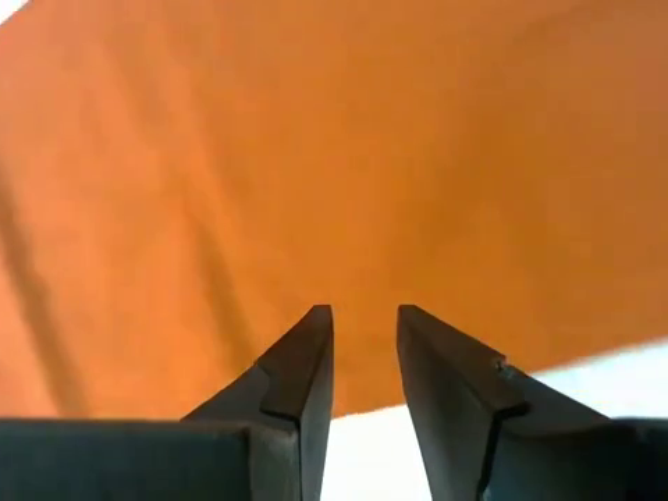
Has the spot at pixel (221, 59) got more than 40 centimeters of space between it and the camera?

No.

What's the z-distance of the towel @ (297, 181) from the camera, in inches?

Roughly 7.2 inches.

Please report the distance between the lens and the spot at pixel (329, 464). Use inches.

Around 7.8 inches.

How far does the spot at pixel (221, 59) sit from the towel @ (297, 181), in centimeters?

It's about 6.0 centimeters.

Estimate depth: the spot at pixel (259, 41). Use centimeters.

That's 17.8 centimeters.

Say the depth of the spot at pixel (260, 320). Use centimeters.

About 19.7 centimeters from the camera.

